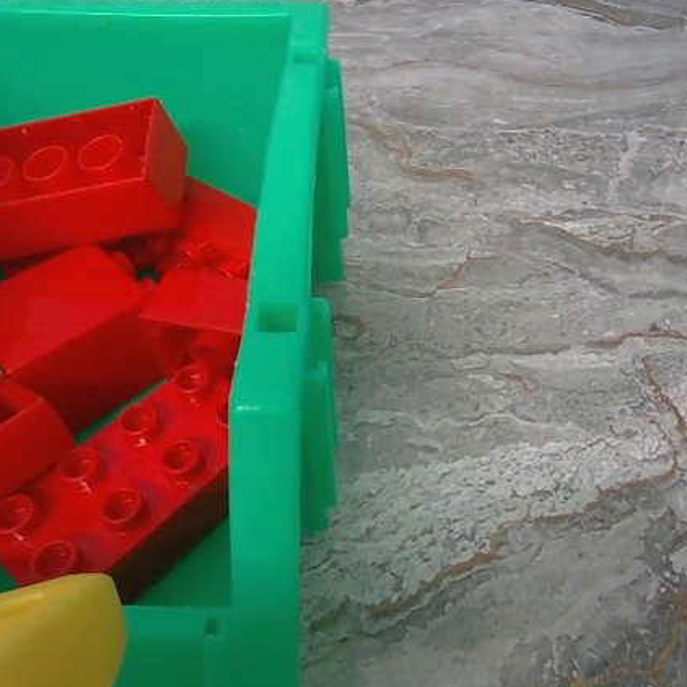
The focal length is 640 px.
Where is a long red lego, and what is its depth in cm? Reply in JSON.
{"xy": [96, 175], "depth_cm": 16.2}
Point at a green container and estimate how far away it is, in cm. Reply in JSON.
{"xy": [246, 77], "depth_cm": 18.5}
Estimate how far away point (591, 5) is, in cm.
37.6
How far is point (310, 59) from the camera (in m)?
0.160
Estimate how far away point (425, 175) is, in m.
0.261
